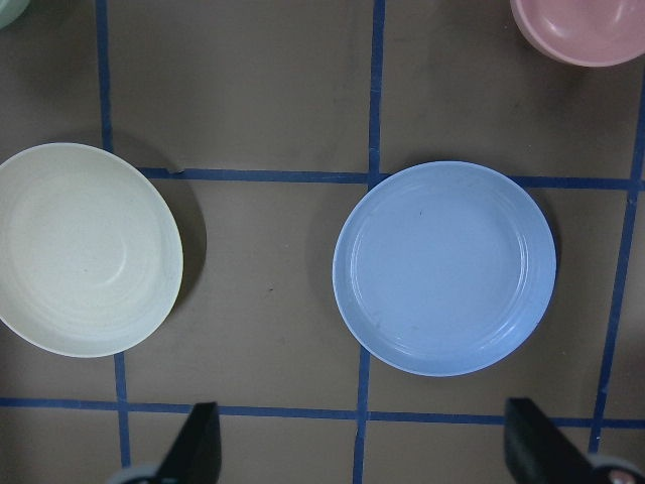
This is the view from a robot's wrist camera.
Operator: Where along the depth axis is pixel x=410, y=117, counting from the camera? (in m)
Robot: 0.424
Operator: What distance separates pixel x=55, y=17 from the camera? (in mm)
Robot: 415
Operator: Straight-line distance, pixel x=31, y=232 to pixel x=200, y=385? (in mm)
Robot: 222
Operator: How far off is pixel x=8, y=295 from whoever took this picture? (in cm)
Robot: 44.9
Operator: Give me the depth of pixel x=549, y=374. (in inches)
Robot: 18.4
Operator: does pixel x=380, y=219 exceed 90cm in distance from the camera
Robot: No
